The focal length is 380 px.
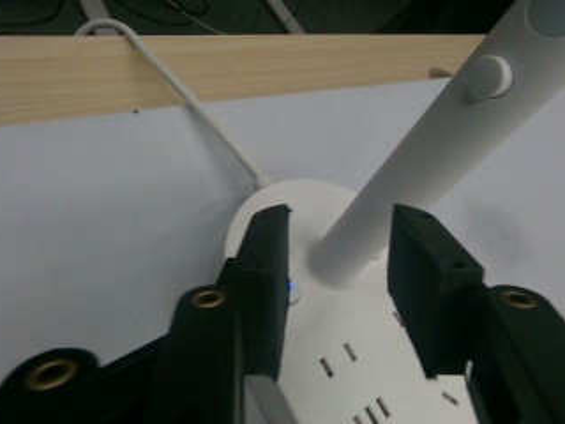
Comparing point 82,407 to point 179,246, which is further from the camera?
point 179,246

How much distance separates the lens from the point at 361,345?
159 millimetres

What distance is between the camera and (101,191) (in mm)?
195

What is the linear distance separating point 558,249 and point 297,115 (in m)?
0.231

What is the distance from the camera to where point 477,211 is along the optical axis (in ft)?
0.923

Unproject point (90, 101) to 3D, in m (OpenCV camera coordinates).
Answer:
(-0.121, -0.070, 0.249)

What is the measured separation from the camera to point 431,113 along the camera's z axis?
0.340 feet

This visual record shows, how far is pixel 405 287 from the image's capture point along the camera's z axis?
8.8cm

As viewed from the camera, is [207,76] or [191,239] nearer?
[191,239]

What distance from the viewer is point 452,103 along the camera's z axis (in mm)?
96

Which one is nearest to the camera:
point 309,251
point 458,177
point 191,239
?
point 458,177

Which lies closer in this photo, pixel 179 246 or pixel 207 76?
pixel 179 246

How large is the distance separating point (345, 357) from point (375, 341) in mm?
17

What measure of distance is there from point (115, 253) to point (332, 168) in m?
0.142

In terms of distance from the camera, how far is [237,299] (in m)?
0.071

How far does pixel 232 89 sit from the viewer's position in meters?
0.298

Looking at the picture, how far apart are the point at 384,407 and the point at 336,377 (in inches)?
0.88

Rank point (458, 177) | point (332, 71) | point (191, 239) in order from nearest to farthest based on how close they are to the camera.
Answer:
point (458, 177)
point (191, 239)
point (332, 71)

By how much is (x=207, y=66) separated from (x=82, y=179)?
0.151 metres

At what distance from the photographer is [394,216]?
0.097 meters

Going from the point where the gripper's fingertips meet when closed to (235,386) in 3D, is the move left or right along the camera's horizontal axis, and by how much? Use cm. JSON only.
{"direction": "left", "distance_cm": 2.3}

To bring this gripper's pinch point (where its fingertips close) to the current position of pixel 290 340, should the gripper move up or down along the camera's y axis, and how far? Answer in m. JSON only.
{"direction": "down", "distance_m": 0.043}

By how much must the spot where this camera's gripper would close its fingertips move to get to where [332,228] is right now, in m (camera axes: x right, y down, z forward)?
(0.004, -0.001, 0.042)

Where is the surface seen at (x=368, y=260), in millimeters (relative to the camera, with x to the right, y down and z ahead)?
(35, 20, 152)

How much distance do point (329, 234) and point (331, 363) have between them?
5.1 centimetres

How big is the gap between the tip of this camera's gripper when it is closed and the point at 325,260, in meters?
0.050

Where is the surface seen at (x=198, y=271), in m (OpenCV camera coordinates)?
(-0.040, 0.029, 0.188)
